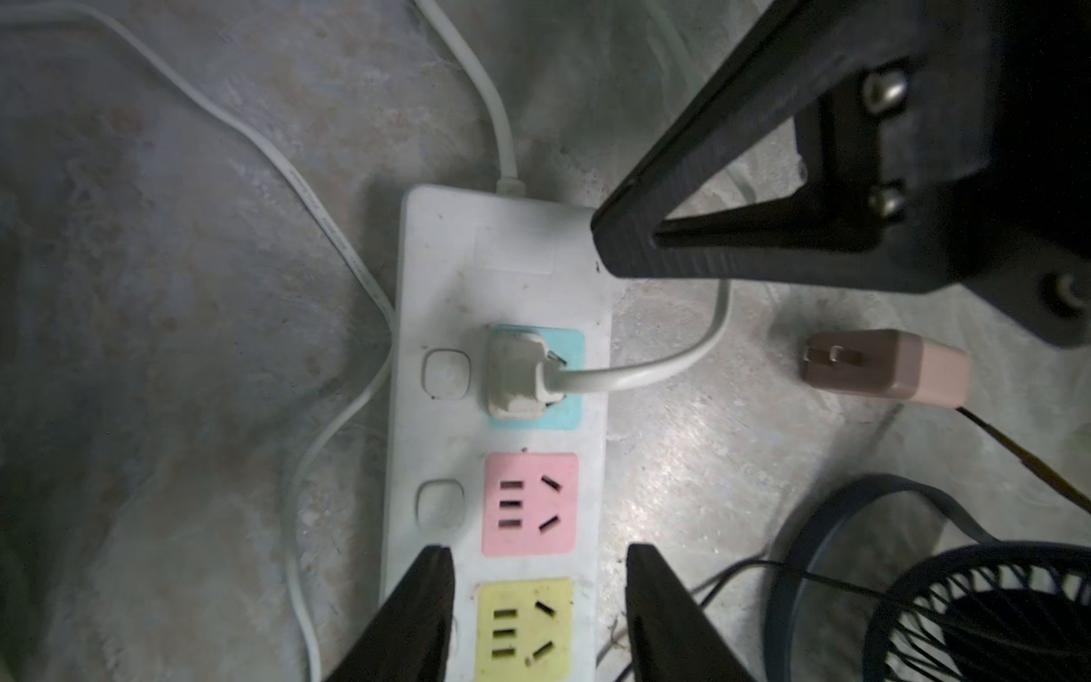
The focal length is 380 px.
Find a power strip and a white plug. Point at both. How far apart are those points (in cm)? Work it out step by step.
Power strip: at (494, 489), depth ≈ 13.3 cm
White plug: at (520, 358), depth ≈ 12.1 cm
Difference in the image plane ≈ 4.4 cm
Depth difference = 13.3 − 12.1 = 1.2 cm
Distance = √(difference in the image plane² + depth difference²) = √(4.4² + 1.2²) = 4.6 cm
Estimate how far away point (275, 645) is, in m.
0.142
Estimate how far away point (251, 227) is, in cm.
14.2
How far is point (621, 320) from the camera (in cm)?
17.4
